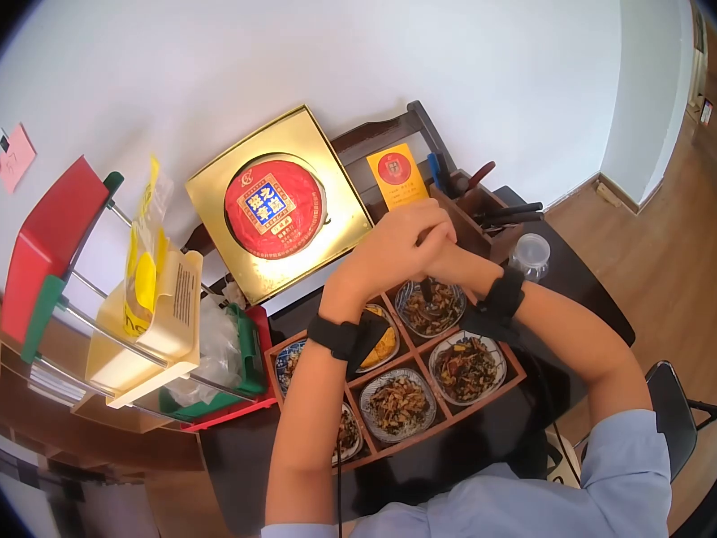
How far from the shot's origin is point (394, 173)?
518 millimetres

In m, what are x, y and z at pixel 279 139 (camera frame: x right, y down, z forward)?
(-0.146, -0.239, 0.456)

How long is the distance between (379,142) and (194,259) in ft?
1.32

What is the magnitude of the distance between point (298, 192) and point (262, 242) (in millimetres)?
110

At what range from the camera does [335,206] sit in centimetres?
48.8

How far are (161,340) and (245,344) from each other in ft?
0.54

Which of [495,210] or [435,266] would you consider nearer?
[435,266]

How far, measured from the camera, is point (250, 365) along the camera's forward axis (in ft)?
1.39

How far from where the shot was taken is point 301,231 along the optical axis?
48.3 cm

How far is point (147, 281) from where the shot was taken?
228 millimetres

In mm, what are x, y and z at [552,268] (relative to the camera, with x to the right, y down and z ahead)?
(1024, -5, 1201)

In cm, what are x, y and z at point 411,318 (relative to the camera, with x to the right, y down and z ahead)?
(7.7, 7.3, 39.7)

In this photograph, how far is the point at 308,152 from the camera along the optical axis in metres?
0.46

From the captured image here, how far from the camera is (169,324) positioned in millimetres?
269

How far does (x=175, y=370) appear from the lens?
26.7cm

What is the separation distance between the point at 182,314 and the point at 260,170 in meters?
0.28

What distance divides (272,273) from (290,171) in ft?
0.63

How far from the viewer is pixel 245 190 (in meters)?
0.45

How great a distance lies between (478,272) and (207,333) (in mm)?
417
